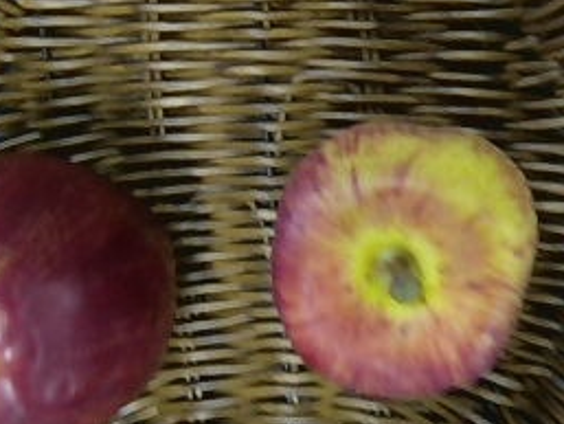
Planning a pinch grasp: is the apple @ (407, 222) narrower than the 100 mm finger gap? yes
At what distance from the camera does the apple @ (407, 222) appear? 239 mm
